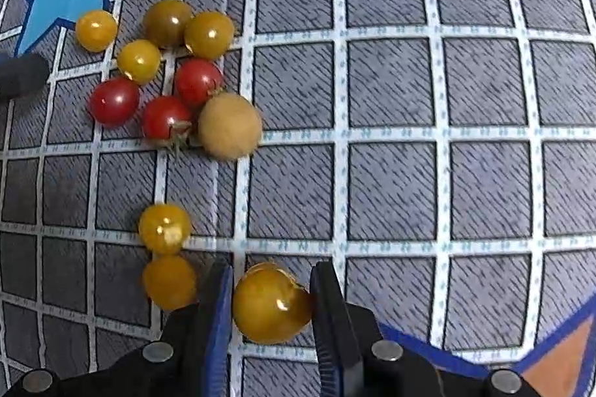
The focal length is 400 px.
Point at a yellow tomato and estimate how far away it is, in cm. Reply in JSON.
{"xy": [268, 303], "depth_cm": 10.4}
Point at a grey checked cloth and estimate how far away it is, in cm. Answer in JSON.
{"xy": [475, 94], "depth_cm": 13.9}
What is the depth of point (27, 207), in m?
0.194
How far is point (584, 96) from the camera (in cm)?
12.5
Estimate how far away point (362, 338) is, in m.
0.079
